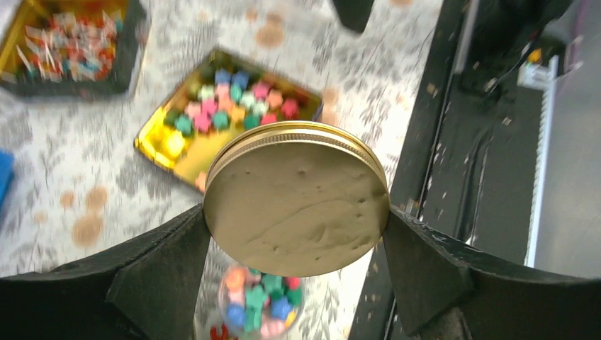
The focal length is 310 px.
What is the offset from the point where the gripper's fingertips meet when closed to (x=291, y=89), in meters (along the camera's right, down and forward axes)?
(-0.011, -0.124, 0.235)

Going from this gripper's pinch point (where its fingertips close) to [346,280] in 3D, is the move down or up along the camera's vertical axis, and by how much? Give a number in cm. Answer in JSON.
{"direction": "down", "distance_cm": 10.1}

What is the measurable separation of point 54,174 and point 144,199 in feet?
0.443

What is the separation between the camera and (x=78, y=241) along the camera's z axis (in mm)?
368

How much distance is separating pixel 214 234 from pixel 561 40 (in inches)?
21.92

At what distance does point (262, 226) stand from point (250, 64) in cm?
31.7

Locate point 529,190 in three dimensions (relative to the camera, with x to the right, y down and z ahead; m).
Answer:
(0.271, 0.020, 0.359)

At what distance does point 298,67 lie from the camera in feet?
1.456

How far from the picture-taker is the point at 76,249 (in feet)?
1.195

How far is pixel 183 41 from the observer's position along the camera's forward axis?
0.472m

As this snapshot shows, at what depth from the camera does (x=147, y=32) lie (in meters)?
0.479

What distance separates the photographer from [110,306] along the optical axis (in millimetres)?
67

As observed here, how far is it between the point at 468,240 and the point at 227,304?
0.892 feet

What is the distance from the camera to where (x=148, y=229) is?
0.369 m

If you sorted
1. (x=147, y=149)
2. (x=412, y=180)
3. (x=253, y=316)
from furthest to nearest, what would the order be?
(x=412, y=180), (x=147, y=149), (x=253, y=316)

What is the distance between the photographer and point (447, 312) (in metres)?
0.081

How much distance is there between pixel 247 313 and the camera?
29.8 centimetres

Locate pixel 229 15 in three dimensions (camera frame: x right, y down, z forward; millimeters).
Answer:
(-117, -255, 488)

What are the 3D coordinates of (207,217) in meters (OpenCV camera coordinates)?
(-0.040, 0.019, 0.130)

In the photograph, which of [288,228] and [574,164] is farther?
[574,164]

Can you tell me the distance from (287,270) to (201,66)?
0.344 m

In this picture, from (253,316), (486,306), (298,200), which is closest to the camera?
(486,306)

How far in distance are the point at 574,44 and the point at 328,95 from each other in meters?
0.358

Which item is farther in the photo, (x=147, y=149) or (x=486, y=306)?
(x=147, y=149)

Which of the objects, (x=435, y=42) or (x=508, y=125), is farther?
(x=435, y=42)

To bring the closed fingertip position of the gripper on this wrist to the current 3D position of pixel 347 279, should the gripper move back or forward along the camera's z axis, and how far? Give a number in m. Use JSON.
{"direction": "forward", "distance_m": 0.189}

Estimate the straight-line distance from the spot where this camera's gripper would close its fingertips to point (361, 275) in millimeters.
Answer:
223
